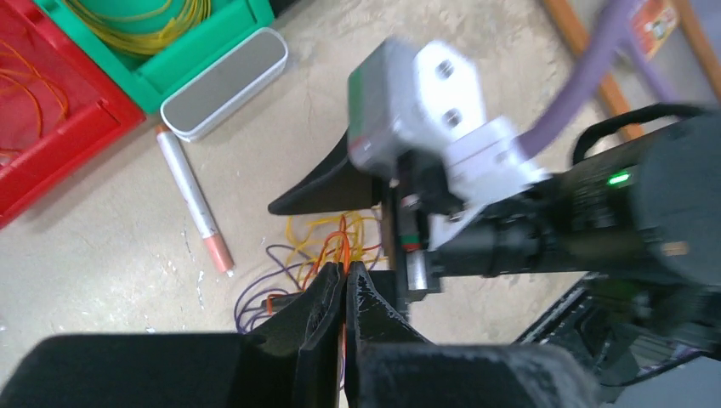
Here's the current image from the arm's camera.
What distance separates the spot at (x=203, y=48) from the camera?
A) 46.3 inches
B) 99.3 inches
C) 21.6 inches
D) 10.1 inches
D) 10.1 inches
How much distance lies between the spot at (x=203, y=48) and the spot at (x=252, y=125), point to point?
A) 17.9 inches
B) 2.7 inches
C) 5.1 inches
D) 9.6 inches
B) 2.7 inches
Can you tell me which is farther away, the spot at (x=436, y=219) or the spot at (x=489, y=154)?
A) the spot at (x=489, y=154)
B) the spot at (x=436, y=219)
B) the spot at (x=436, y=219)
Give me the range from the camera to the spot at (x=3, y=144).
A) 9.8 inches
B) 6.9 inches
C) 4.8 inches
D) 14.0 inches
A) 9.8 inches
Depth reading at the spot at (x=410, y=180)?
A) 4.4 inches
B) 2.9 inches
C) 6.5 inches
A) 4.4 inches
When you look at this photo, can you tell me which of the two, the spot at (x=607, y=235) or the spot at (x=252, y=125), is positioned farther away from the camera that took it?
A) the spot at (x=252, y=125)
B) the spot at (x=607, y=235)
A) the spot at (x=252, y=125)
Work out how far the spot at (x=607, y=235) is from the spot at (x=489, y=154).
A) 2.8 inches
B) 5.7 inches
A) 2.8 inches
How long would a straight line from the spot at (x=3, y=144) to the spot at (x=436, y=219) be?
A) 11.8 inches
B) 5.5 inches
A) 11.8 inches
